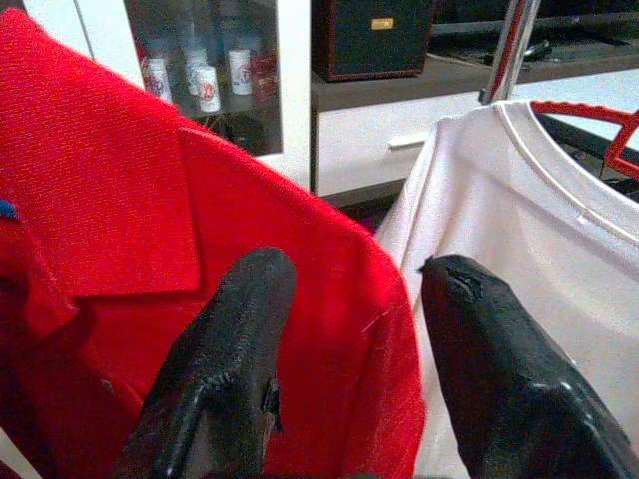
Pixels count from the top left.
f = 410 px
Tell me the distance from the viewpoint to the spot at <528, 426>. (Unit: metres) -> It's 0.060 metres away.
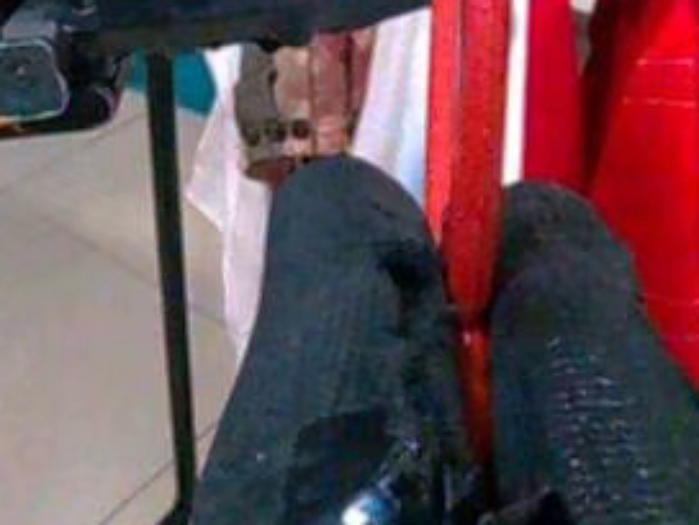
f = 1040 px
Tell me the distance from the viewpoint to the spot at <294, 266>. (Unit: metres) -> It's 0.078 metres away.
